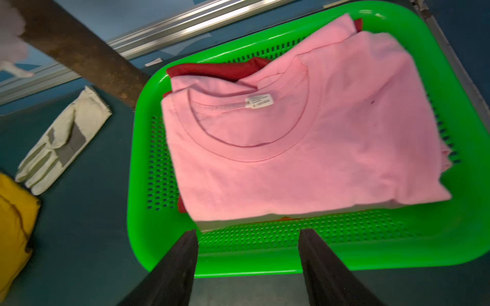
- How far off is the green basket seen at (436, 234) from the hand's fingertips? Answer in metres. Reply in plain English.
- Looks like 0.180m.
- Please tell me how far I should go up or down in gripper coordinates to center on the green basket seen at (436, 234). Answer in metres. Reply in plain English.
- You'd move 0.044m down.
